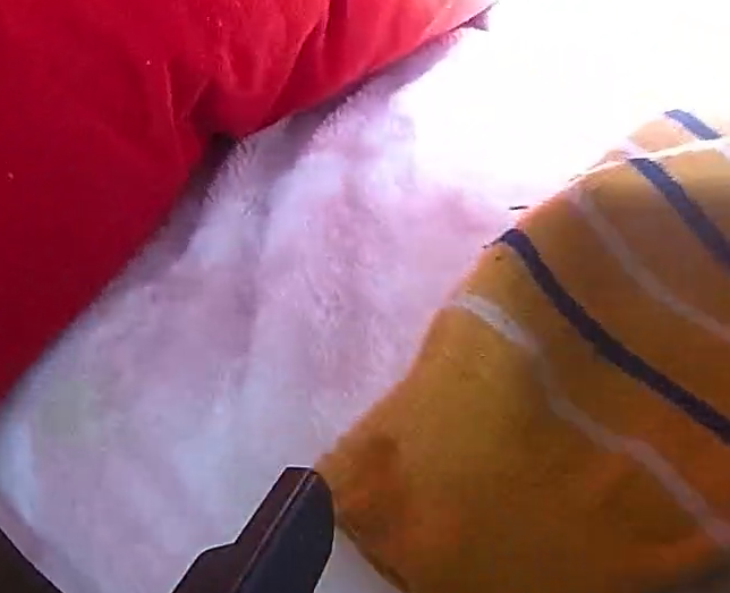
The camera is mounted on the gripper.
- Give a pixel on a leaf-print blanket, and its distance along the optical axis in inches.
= Not found
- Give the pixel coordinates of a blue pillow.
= Blue pillow not visible
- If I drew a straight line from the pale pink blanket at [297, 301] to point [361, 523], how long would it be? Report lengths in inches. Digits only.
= 3.1
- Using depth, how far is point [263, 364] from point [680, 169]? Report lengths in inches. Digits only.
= 4.8
